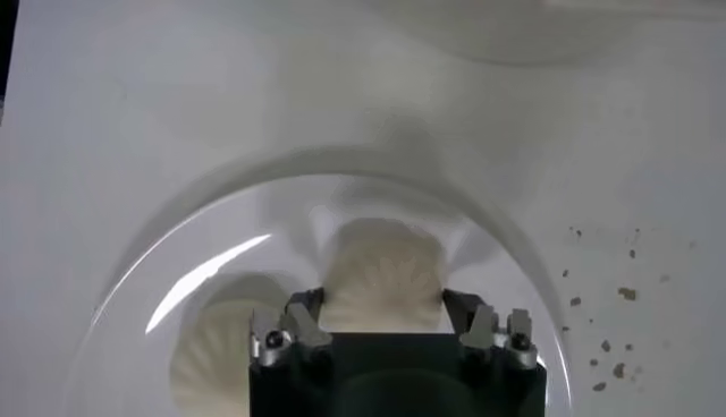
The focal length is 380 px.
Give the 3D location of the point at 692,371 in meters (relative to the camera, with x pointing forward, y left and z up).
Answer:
(0.276, -0.240, -0.117)

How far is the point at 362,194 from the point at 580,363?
7.86 inches

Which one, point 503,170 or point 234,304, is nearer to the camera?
point 234,304

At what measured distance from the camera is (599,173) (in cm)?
27.5

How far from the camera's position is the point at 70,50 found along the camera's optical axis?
9.85 inches

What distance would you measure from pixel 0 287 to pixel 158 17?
0.205 metres

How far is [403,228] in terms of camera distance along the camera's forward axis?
0.819 feet

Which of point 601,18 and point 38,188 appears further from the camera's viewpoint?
point 601,18

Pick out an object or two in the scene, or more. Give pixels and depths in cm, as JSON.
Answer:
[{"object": "chosen bun", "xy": [382, 277], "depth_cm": 23.9}]

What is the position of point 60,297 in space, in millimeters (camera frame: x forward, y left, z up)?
(244, 201, -55)

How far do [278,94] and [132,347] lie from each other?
18.7cm

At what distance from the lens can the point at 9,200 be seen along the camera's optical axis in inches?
9.58

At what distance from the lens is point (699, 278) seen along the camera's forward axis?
0.278 metres

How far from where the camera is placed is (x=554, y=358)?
257mm

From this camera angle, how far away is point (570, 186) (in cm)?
27.3

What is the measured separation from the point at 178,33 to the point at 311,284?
195mm

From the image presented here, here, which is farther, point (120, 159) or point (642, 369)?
point (642, 369)

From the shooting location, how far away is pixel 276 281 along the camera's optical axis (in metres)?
0.249
